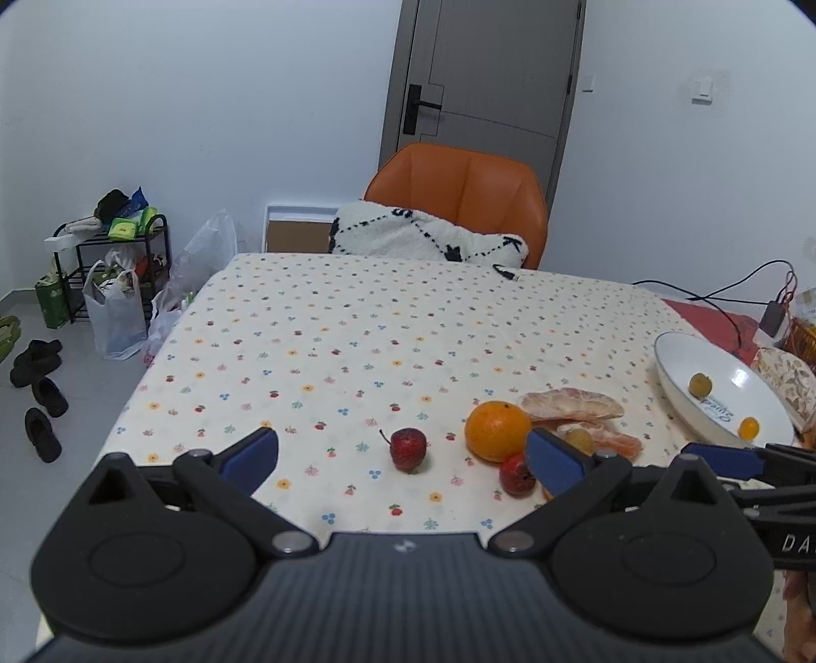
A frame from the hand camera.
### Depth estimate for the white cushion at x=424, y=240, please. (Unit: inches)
I'd estimate 34.7 inches.

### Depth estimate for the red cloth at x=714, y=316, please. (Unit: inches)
I'd estimate 23.7 inches.

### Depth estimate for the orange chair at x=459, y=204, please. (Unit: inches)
I'd estimate 38.9 inches.

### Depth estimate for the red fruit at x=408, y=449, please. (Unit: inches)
I'd estimate 8.7 inches.

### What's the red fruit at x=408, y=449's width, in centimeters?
About 2.4 centimeters.

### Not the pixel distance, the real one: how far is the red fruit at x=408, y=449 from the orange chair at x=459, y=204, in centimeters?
Roughly 89.5 centimeters in a straight line.

